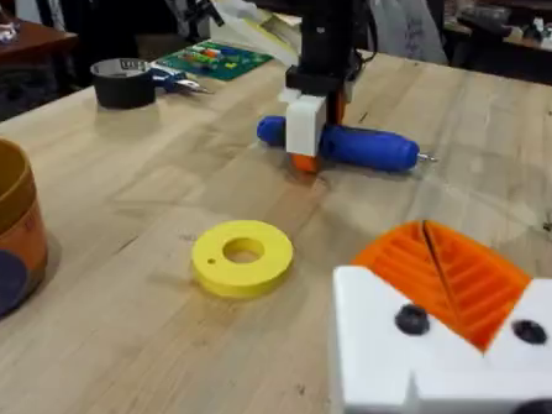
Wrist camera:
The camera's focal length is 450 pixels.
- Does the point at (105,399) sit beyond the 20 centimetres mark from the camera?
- yes
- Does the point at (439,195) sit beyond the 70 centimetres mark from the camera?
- no
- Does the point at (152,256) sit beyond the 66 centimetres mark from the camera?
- no
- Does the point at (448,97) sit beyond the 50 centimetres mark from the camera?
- yes
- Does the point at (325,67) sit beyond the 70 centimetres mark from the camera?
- no
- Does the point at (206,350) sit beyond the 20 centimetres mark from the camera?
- yes
